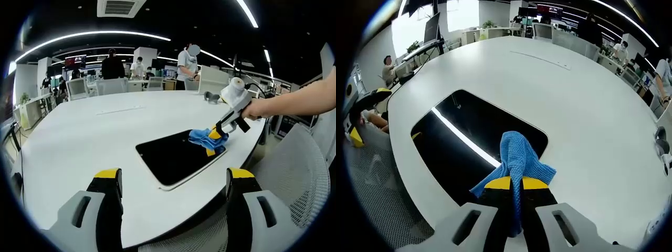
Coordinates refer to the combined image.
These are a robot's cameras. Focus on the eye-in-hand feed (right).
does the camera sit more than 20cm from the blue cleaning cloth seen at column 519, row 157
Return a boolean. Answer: False
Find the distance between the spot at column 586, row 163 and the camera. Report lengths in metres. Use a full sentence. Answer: The distance from the camera to the spot at column 586, row 163 is 0.141m.
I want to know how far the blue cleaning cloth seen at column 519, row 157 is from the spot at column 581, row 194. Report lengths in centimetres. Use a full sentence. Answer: The real-world distance between the blue cleaning cloth seen at column 519, row 157 and the spot at column 581, row 194 is approximately 11.1cm.
